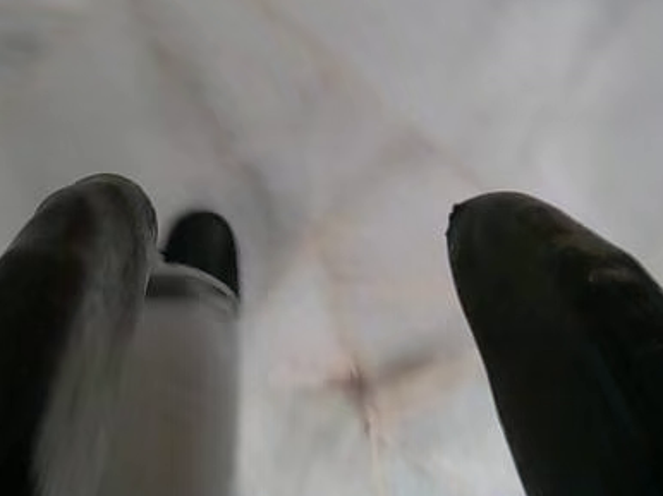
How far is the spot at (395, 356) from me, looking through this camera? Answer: Maybe 27.6 inches.
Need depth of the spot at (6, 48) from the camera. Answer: Roughly 24.9 inches from the viewpoint.
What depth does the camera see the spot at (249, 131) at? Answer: Roughly 26.1 inches from the viewpoint.
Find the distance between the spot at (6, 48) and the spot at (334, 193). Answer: 13.8 inches or so.
